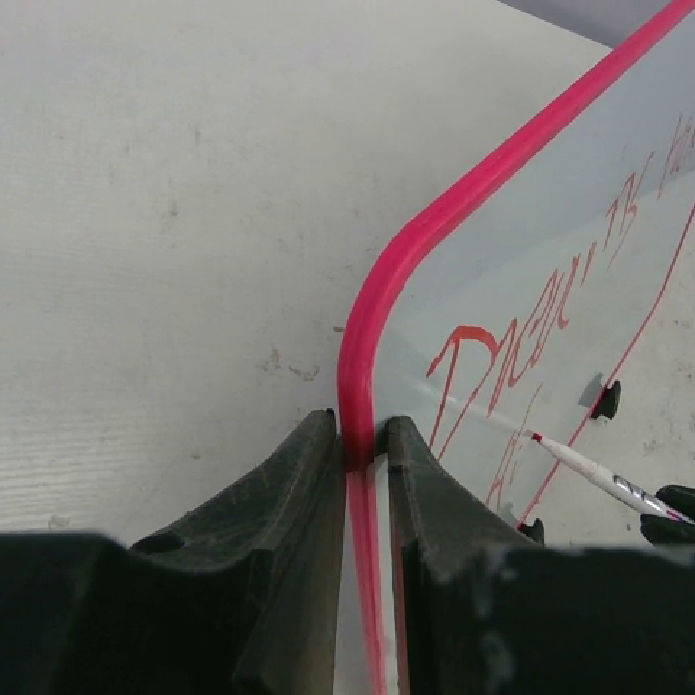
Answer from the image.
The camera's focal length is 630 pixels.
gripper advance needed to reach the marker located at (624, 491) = 5.9 cm.
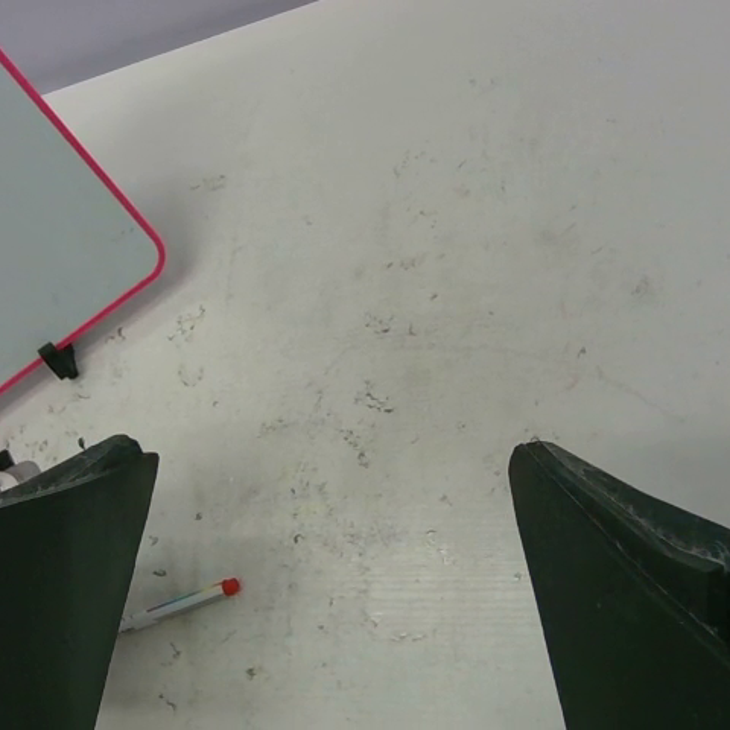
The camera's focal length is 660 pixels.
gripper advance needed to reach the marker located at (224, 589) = 7.7 cm.
